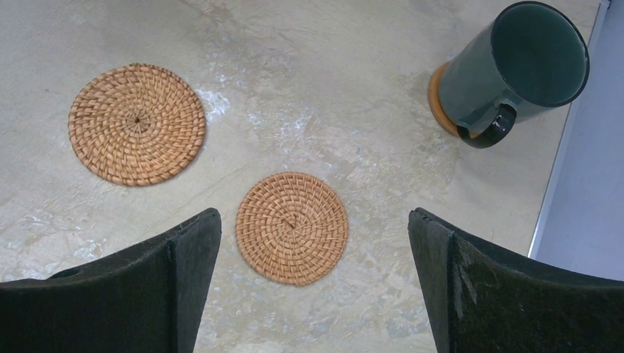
Question: Please work out how wide the brown coaster at x=137, y=121 is. I need it in millimetres.
Answer: 107 millimetres

Question: Quick one: is the dark green cup at x=516, y=75 under 100 millimetres wide?
Answer: Yes

